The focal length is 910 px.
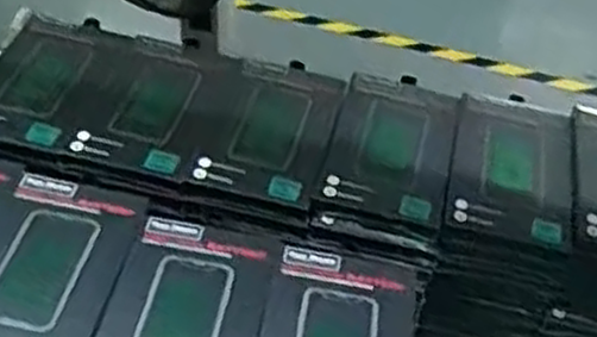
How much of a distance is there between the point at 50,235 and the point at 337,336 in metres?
0.171

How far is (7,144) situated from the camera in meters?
0.571

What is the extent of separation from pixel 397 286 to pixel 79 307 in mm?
167

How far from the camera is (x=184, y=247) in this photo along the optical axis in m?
0.503

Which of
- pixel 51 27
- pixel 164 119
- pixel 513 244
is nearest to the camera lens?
pixel 513 244

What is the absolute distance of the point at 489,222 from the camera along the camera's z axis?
53.1 centimetres

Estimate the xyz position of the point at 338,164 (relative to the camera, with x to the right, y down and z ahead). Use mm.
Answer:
(25, -2, 559)

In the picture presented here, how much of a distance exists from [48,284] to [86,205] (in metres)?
0.060

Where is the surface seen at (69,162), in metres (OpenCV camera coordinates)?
(-0.138, -0.004, 0.557)

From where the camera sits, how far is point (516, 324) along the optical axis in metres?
0.566

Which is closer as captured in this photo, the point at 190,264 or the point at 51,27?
the point at 190,264

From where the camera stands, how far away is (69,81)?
2.018 feet

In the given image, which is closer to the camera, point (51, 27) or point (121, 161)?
point (121, 161)

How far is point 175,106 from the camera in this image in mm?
596

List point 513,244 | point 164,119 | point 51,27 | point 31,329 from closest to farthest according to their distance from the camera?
point 31,329
point 513,244
point 164,119
point 51,27

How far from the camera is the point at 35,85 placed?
60.6cm

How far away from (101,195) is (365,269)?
16.1 centimetres

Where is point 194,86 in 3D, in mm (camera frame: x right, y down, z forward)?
(-69, -55, 610)

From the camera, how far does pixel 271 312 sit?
47.1cm

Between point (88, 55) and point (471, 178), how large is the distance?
0.280 m

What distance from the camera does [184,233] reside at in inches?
20.24

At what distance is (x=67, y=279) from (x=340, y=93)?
0.740 feet

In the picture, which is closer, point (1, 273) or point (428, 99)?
point (1, 273)
